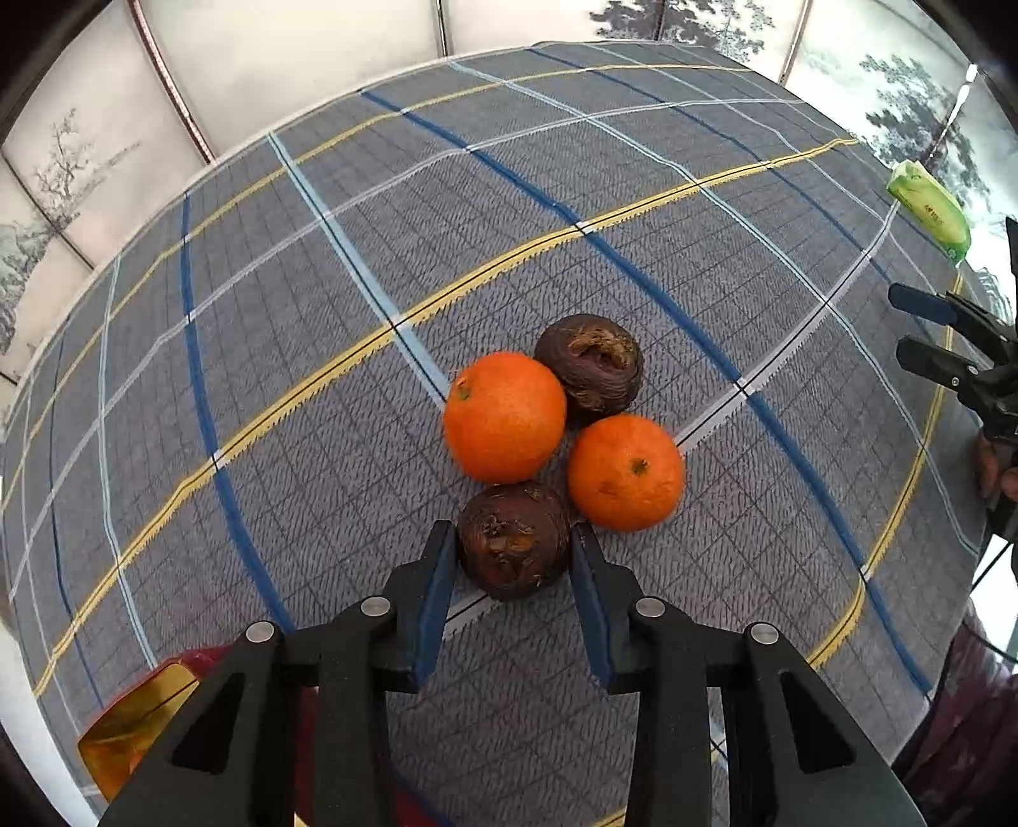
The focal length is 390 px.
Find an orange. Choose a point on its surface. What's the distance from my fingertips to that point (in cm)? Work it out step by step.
Where the fingertips would meet: at (509, 532), depth ≈ 13.1 cm
Orange: at (503, 417), depth ≈ 10.6 cm
Ahead = object depth - fingertip depth = 10.6 - 13.1 = -2.5 cm
Right of the fingertips ≈ -0.2 cm
Down from the fingertips ≈ -3.8 cm
Total distance = √(ahead² + right² + down²) = √((-2.5)² + (-0.2)² + (-3.8)²) = 4.6 cm
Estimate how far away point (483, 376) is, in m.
0.112
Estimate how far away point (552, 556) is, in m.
0.106
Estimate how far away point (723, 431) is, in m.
0.138
